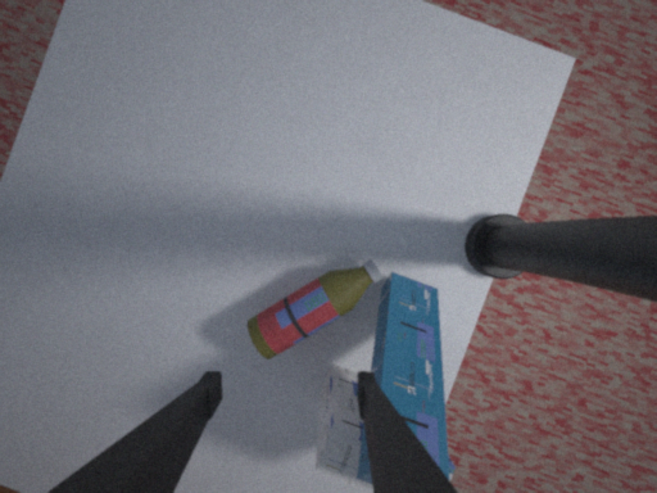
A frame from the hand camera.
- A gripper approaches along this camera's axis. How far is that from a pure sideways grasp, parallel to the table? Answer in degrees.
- 89 degrees
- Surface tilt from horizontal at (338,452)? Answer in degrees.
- 0 degrees
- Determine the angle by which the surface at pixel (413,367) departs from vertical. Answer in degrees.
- 43 degrees
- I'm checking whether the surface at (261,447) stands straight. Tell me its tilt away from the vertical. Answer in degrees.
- 90 degrees
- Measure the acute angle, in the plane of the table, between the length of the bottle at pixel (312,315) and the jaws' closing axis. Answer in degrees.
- 31 degrees
